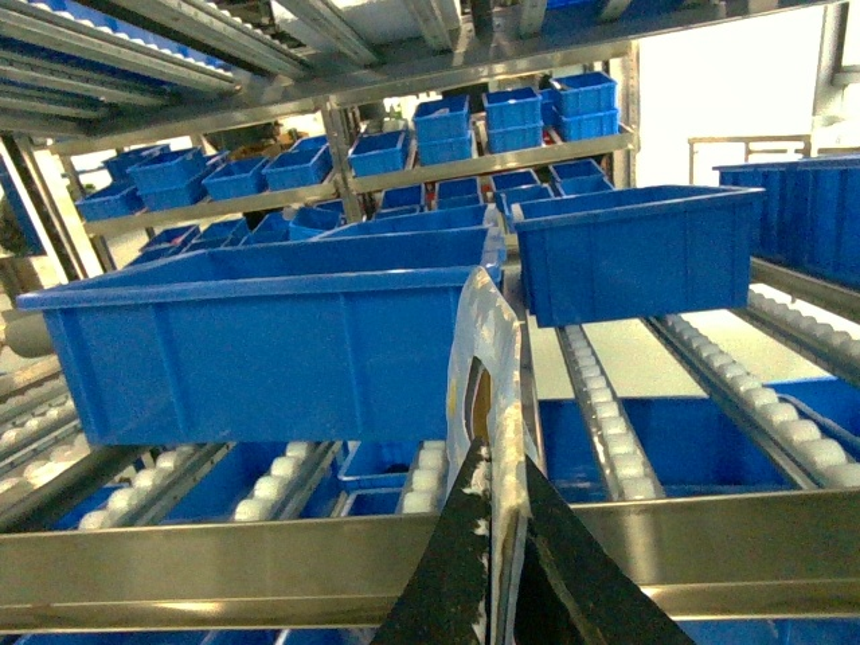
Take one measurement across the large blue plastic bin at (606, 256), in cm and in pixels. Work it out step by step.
True size ≈ 32.3 cm
Edge pixels: (524, 265), (749, 241)
Size in the image = √((749 - 524)² + (265 - 241)²) = 226 px
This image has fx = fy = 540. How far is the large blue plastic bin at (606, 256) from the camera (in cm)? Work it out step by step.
Distance from the camera = focal length · true size / size in the image = 540 · 32.3 / 226 = 77.2 cm
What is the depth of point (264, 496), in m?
0.485
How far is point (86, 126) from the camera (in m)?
1.159
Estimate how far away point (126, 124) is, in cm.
117.7
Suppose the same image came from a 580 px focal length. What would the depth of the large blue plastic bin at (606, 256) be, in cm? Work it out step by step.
Distance from the camera = focal length · true size / size in the image = 580 · 32.3 / 226 = 82.9 cm
